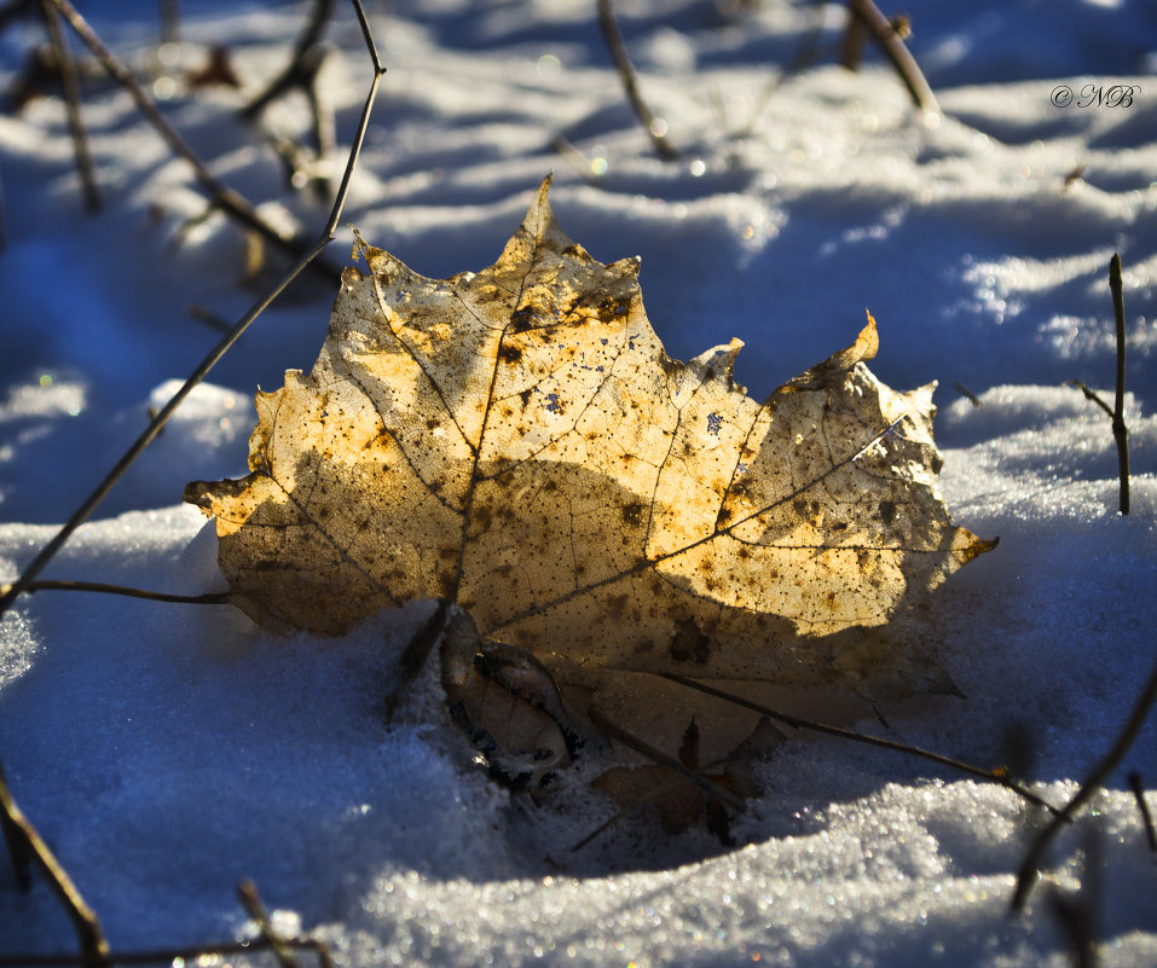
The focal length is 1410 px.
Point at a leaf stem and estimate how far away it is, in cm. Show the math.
Location: (664, 759)
Edges: (588, 713), (742, 807)
Apparent size = √((742 − 588)² + (807 − 713)²) = 180 px
Physical size ≈ 2.8 cm
Distance = focal length × physical size / apparent size = 1410 × 2.8 / 180 = 21.9 cm
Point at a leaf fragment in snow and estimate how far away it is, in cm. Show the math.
Location: (584, 481)
Edges: (258, 433), (983, 542)
Apparent size = √((983 − 258)² + (542 − 433)²) = 733 px
Physical size ≈ 11.8 cm
Distance = focal length × physical size / apparent size = 1410 × 11.8 / 733 = 22.7 cm
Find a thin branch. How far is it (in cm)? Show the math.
Location: (871, 742)
Edges: (660, 673), (1056, 811)
Apparent size = √((1056 − 660)² + (811 − 673)²) = 419 px
Physical size ≈ 6.2 cm
Distance = focal length × physical size / apparent size = 1410 × 6.2 / 419 = 20.9 cm
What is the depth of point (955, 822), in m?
0.203
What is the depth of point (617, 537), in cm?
22.9
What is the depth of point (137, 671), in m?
0.224
